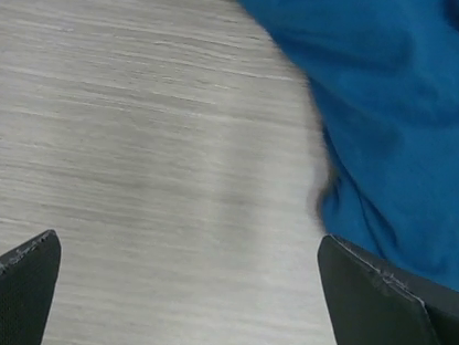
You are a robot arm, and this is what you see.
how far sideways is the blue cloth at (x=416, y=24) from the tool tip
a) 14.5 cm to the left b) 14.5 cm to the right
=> b) 14.5 cm to the right
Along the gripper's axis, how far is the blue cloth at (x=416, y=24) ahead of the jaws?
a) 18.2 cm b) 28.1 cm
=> a) 18.2 cm
